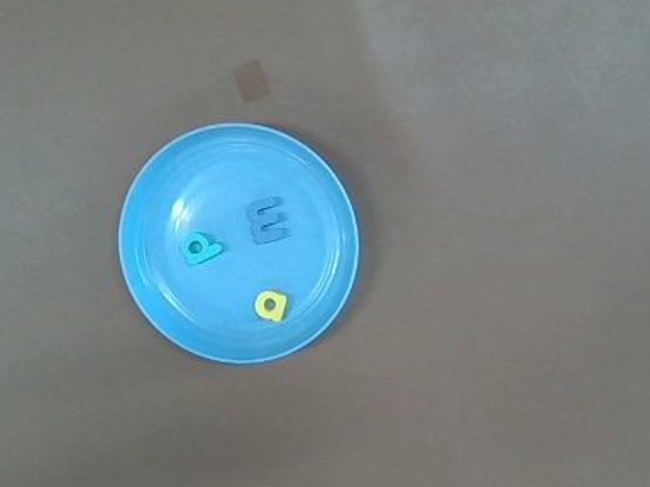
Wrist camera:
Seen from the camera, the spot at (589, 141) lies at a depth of 54.1 centimeters.
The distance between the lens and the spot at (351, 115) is 55.0 centimeters.
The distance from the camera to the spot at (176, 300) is 56.3 centimeters.
